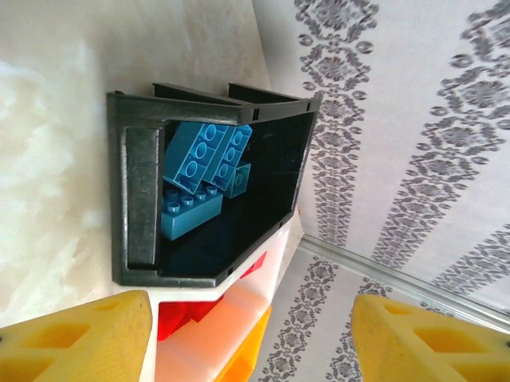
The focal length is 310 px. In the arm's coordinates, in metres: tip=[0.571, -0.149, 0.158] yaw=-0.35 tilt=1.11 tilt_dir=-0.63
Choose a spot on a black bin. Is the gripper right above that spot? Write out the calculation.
Black bin: at (135, 199)
Where the gripper would land: left of the image
Offset right in the image ~ 0.043 m
Offset up in the image ~ -0.030 m
Image right, in the arm's axes = (cos(yaw), sin(yaw)) = (cos(-0.35), sin(-0.35)) = (0.939, -0.343)
Image up, in the arm's axes = (-sin(yaw), cos(yaw)) = (0.343, 0.939)
Move = offset right * image right + offset up * image up = 0.043 * (0.939, -0.343) + (-0.030) * (0.343, 0.939) = (0.030, -0.043) m
Goal = tip + move = (0.571, -0.149) + (0.030, -0.043) = (0.601, -0.192) m
Length of the move = sqrt(0.030**2 + (-0.043)**2) = 0.052 m
Lined up (within 0.02 m)? 0.052 >= 0.02, so no
